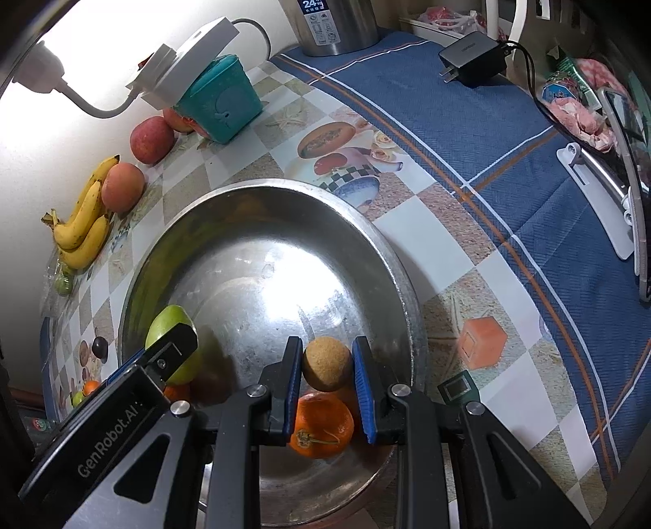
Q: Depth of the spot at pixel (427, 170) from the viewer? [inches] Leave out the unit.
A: 6.2
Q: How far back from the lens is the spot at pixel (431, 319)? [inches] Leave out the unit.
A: 5.1
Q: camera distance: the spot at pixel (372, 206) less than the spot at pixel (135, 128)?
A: yes
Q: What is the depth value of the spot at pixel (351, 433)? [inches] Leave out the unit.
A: 4.3
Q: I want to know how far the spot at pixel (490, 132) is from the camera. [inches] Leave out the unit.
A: 5.9
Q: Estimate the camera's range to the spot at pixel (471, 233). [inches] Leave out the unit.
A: 5.3
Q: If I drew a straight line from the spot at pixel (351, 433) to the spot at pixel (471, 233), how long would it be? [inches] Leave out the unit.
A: 5.3
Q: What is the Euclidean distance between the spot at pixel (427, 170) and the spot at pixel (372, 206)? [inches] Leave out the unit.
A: 2.0
